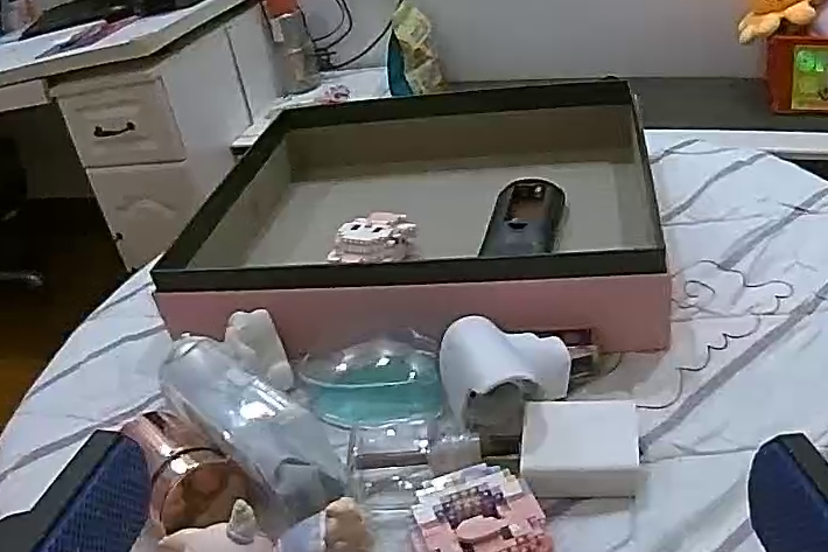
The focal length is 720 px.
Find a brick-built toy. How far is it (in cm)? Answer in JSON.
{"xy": [481, 529], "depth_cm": 25.4}
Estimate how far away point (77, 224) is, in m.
2.270
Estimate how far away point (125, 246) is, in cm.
151.3
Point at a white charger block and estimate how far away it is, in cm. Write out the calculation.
Position in the image: (577, 445)
Endpoints: (521, 449), (638, 449)
Size in the image = 638 − 521 = 117 px
True size ≈ 4.8 cm
Depth = focal length × true size / size in the image = 720 × 4.8 / 117 = 29.5 cm
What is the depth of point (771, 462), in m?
0.097
